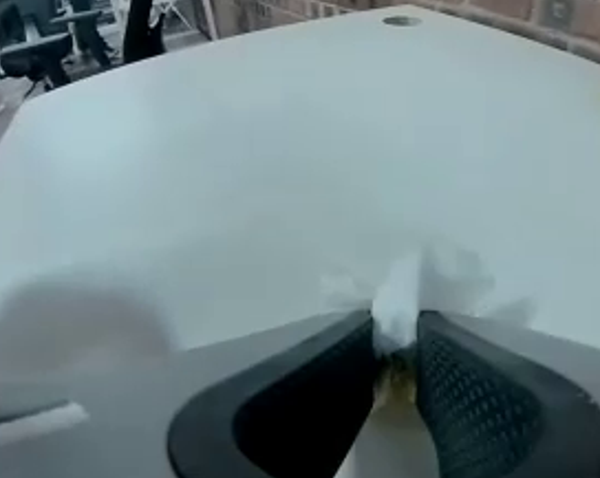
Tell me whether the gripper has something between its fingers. Yes, there is a crumpled white item between the gripper's fingers.
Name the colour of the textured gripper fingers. Black
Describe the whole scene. A gripper with dark, textured fingers is over a plain white tabletop, with a crumpled, whitish, tissue-like item between the fingers. The tabletop has a round hole near its far edge. Bricks are visible behind it, and dark equipment or furniture stands in the upper left.
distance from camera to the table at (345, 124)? around 22.2 cm
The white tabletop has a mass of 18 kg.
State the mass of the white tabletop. The white tabletop has a mass of 18 kg.
